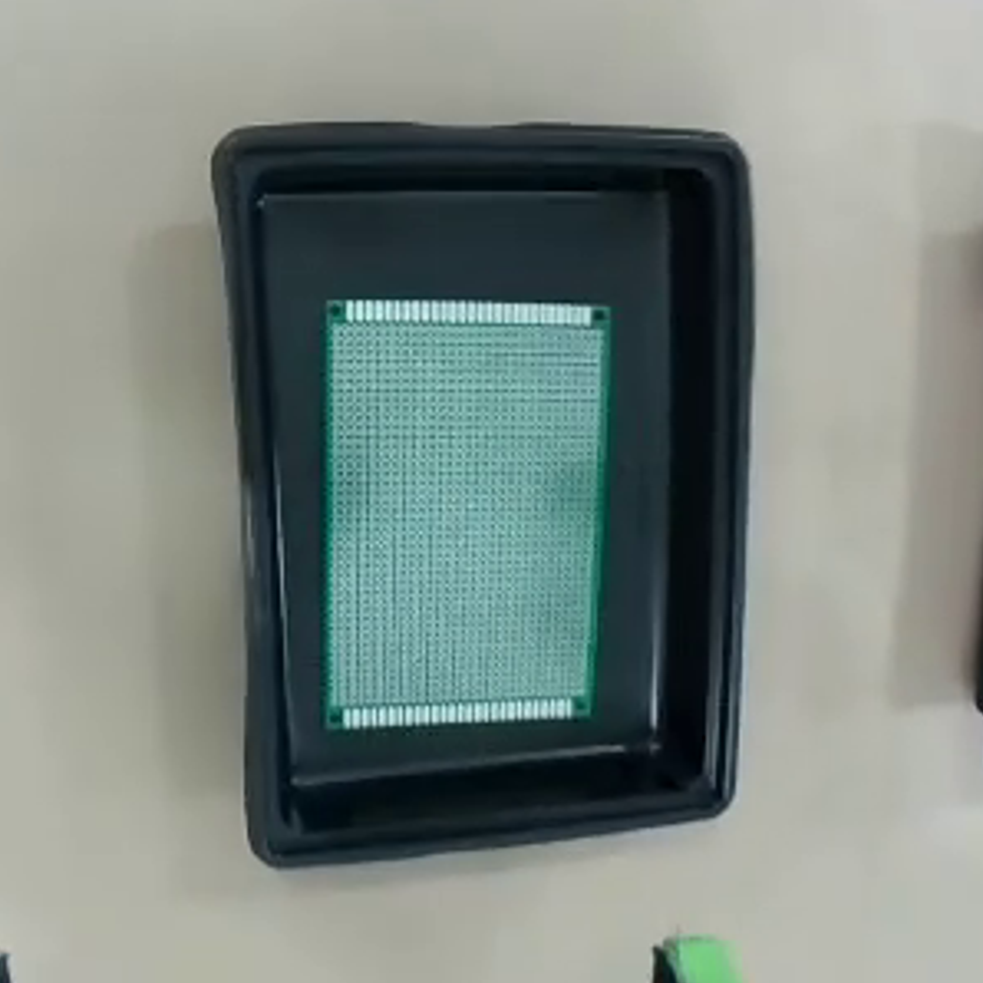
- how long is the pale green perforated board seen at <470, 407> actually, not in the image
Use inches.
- 4.7 in
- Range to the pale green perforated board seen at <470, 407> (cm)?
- 32.1 cm
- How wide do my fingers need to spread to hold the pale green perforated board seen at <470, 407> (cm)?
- 7.9 cm
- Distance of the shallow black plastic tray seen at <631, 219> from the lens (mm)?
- 312 mm
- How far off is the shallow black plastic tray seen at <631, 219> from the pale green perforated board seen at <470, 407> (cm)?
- 7.1 cm
